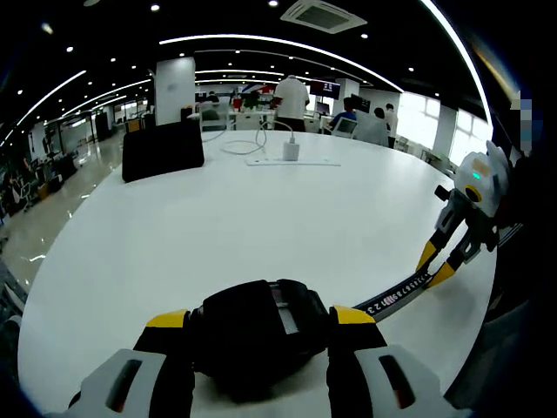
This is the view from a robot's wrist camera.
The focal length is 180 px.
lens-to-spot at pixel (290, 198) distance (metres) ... 0.325
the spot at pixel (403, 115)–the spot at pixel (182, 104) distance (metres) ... 6.291
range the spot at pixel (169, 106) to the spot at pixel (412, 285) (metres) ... 5.154
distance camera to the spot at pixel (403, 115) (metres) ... 3.846
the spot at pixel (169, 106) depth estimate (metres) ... 3.500
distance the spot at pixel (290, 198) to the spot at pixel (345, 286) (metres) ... 0.186
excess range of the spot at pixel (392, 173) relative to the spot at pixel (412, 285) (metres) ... 0.382
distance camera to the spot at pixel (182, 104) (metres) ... 3.692
